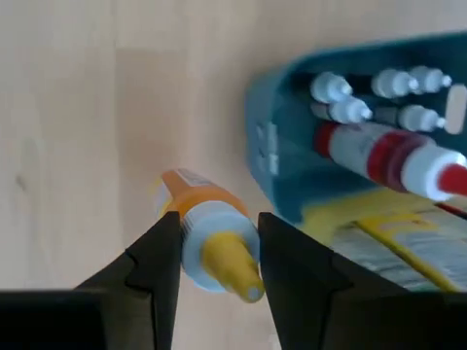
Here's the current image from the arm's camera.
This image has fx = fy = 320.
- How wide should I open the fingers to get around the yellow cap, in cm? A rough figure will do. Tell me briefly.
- Somewhere near 1 cm.
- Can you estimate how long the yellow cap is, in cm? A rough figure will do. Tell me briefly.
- Roughly 2 cm.
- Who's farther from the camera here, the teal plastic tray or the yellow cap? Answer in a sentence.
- The teal plastic tray sits farther back.
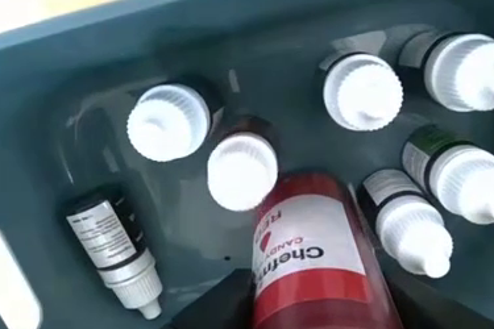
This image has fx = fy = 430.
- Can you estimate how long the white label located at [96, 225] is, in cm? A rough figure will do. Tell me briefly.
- Roughly 2 cm.
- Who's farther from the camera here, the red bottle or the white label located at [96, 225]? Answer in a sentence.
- The white label sits farther back.
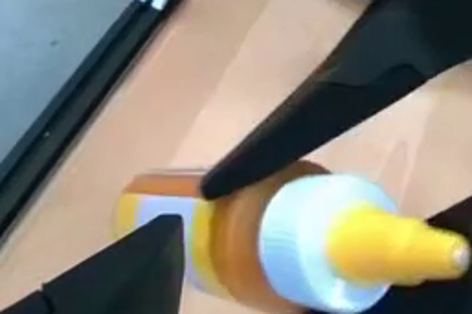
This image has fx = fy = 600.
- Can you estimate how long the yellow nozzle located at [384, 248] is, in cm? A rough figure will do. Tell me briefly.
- Roughly 3 cm.
